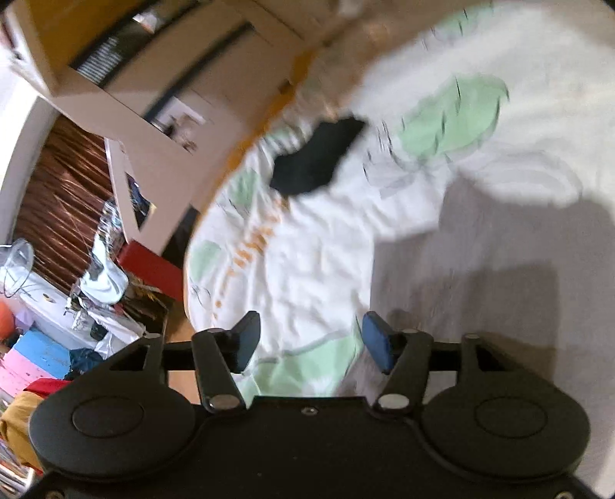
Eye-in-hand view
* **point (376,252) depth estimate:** 37.2 cm
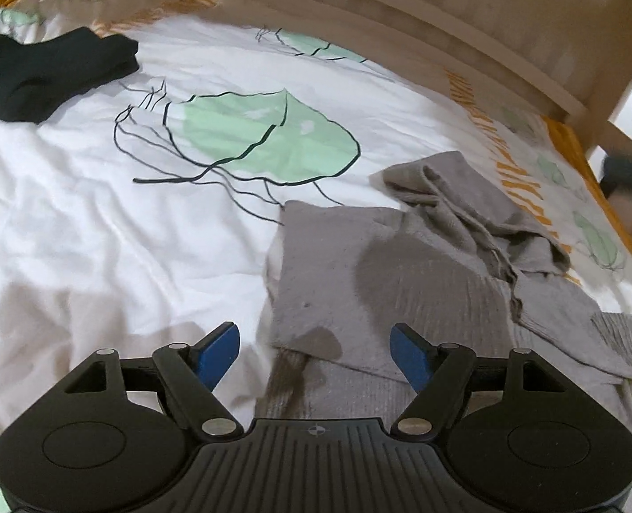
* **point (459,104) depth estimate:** 74.0 cm
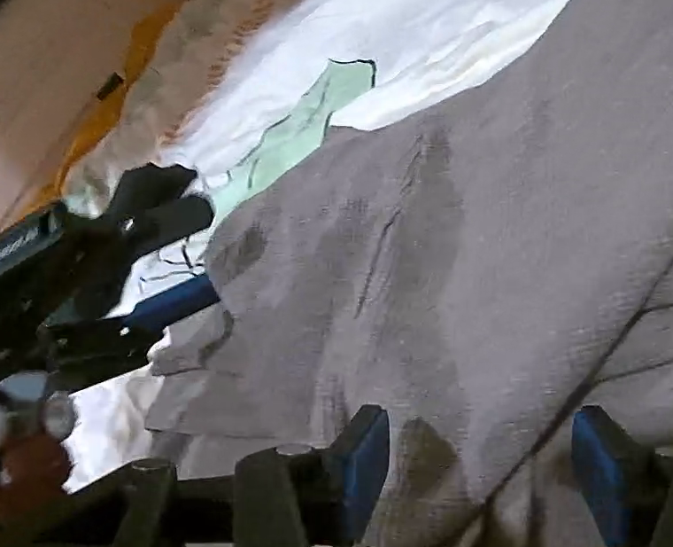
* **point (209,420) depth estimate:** 32.0 cm
